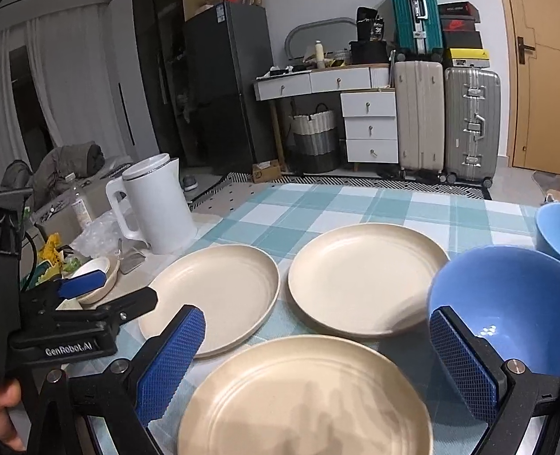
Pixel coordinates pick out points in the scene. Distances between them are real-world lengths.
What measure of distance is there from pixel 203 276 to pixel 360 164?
6.337ft

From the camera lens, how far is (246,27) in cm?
197.8

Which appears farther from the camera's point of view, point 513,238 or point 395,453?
point 513,238

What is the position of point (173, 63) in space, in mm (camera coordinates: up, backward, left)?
(1792, -2457, 1252)

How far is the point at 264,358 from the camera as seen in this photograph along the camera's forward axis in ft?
0.85

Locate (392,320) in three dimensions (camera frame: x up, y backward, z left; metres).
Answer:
(-0.106, -0.275, -0.125)

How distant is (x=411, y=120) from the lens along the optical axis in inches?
63.64

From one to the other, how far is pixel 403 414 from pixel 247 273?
0.28 metres

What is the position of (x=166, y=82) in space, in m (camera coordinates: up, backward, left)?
(1.659, -2.628, 1.376)

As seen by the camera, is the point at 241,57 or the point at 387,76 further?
the point at 241,57

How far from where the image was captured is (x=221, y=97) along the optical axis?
226.9 centimetres

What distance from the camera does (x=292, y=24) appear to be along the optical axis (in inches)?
81.97

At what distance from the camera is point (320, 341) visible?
9.80 inches

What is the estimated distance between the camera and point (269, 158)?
251.8 cm

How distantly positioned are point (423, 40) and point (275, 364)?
1988 millimetres

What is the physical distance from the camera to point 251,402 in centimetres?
21.7

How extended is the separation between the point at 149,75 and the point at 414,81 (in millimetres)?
2936

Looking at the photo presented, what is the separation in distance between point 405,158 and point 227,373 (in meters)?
1.93

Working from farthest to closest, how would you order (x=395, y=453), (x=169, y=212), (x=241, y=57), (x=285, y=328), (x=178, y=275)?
(x=241, y=57), (x=169, y=212), (x=178, y=275), (x=285, y=328), (x=395, y=453)

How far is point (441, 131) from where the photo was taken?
153.3cm

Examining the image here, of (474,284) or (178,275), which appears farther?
(178,275)

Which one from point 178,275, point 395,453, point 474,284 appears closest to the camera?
point 395,453

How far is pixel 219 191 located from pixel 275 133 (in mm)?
742
